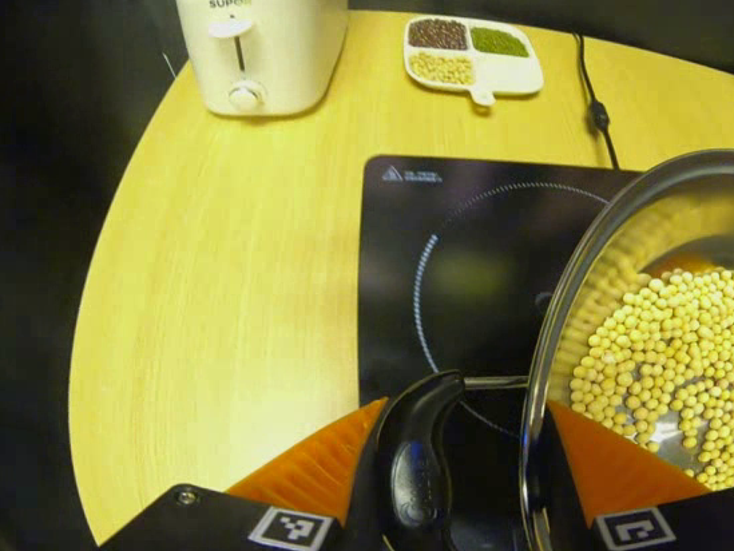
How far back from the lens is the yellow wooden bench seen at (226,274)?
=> 29 cm
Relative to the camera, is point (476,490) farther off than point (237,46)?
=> No
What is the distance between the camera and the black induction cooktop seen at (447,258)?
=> 26 cm
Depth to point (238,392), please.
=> 26 cm
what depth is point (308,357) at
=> 27 cm
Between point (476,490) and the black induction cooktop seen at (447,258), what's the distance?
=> 16 cm
